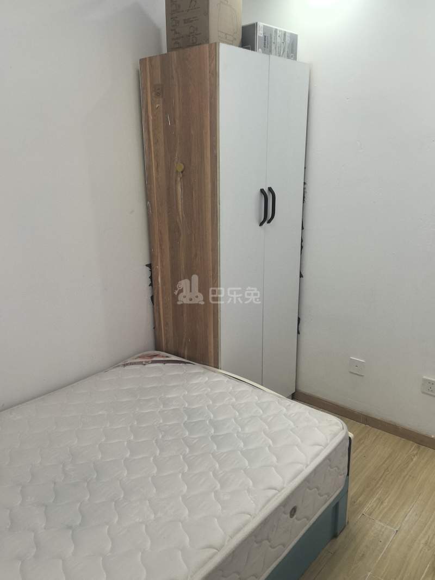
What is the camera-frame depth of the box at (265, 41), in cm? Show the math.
Edges: (241, 33), (297, 47)
Physical size parallel to the image plane ~ 27.7 cm
Apparent size = sqrt((297 - 241)**2 + (47 - 33)**2) = 58 px
Focal length ~ 450 px
Distance = focal length * physical size / apparent size = 450 * 27.7 / 58 = 214.9 cm
